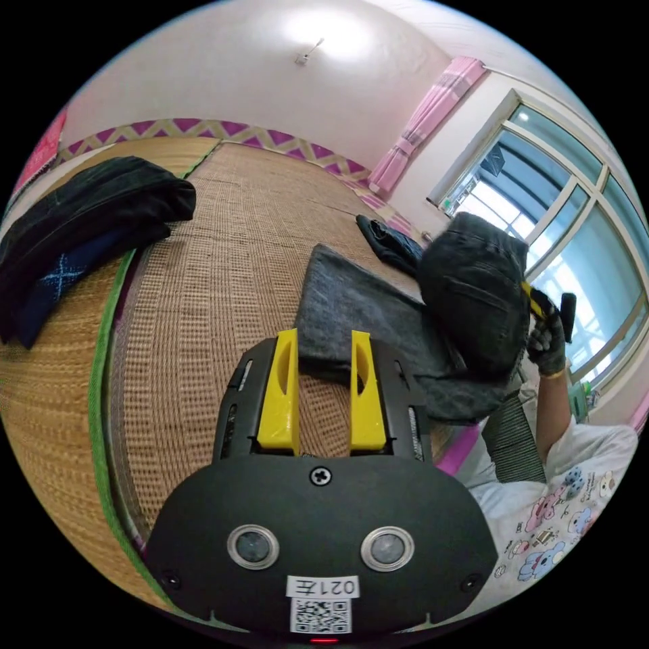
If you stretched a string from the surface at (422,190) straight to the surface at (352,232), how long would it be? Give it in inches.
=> 61.0
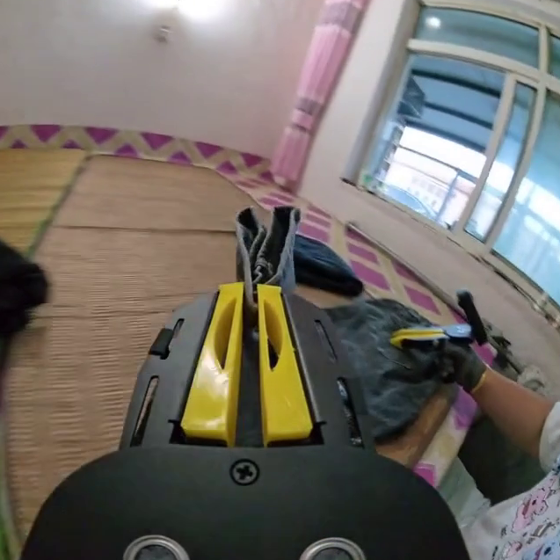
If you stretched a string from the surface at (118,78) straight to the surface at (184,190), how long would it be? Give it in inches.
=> 46.0
